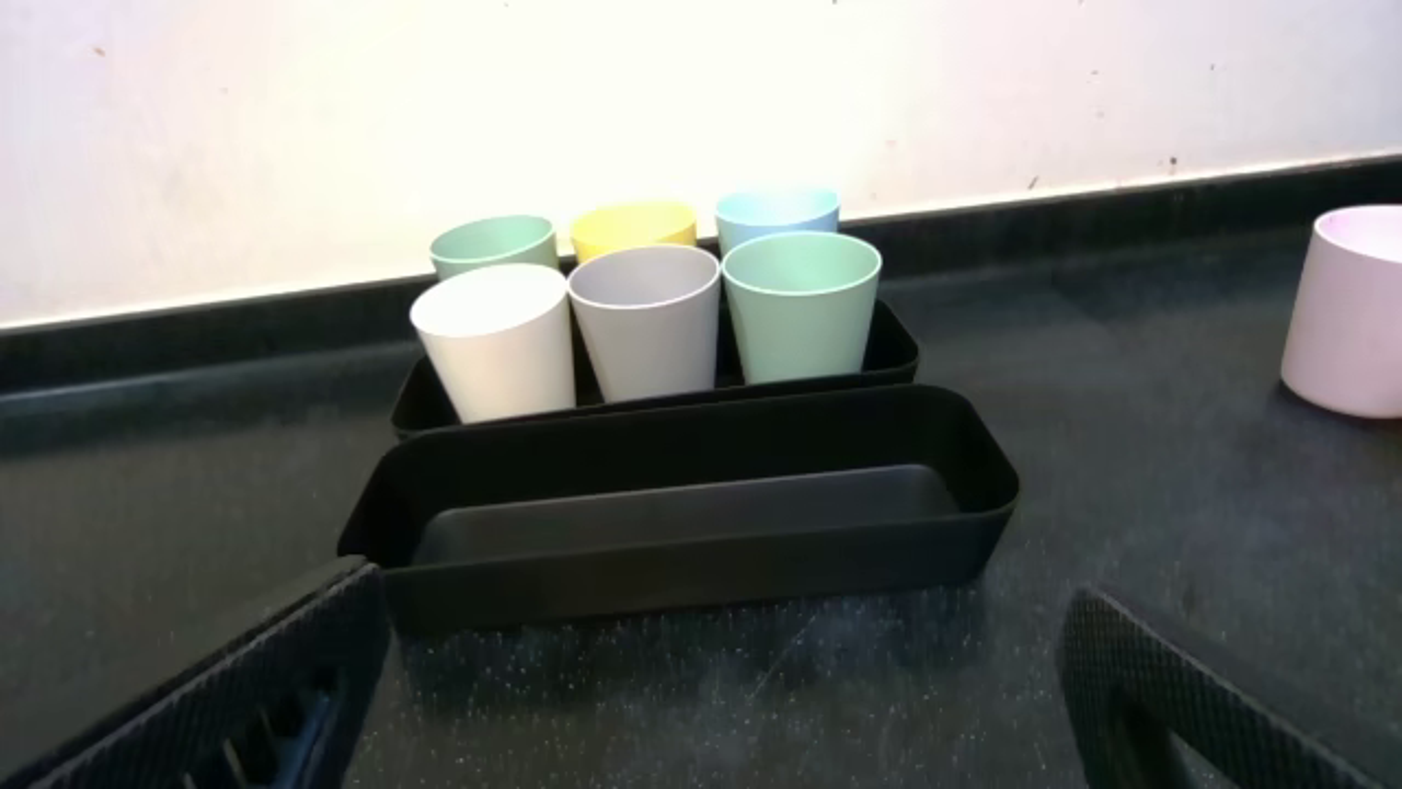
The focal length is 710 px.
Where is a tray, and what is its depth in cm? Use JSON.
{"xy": [835, 492], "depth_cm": 32.4}
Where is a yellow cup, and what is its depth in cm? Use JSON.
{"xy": [625, 226], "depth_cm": 40.9}
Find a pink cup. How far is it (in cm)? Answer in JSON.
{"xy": [1341, 369], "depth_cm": 33.0}
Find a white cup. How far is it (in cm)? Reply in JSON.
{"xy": [509, 296], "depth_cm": 36.4}
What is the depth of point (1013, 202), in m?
0.48
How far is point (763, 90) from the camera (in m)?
0.43
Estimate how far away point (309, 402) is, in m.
0.45
